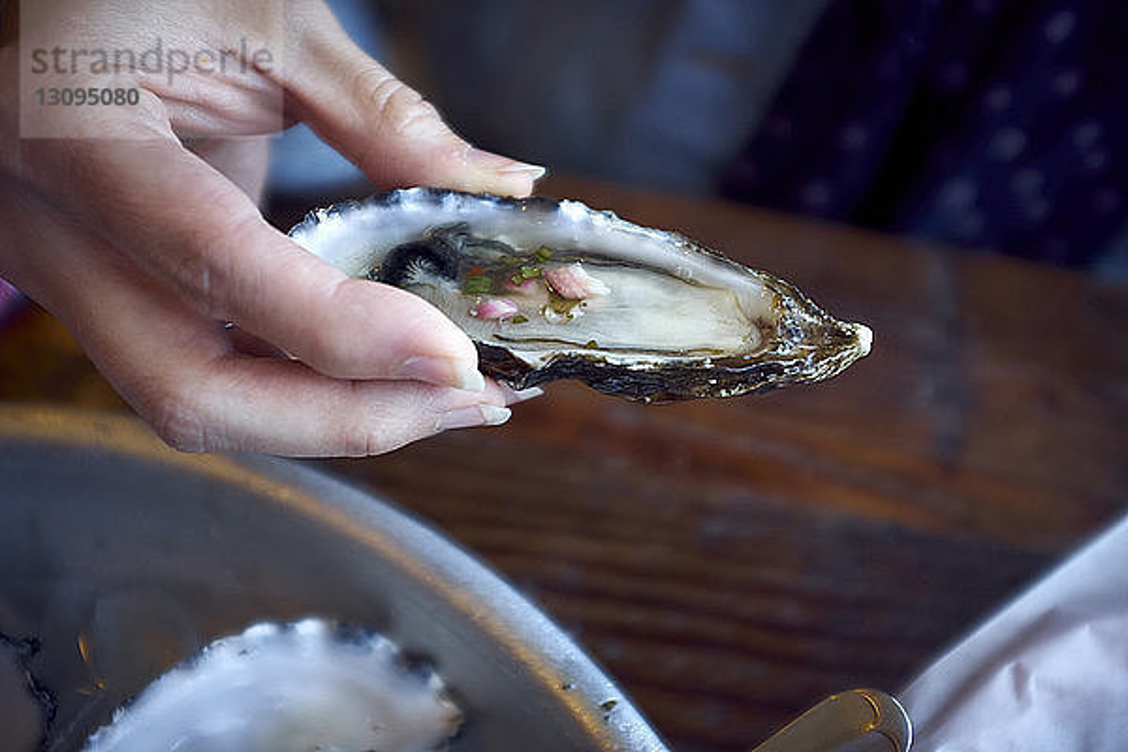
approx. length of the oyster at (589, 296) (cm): 9.5
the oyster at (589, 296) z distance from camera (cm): 27.8
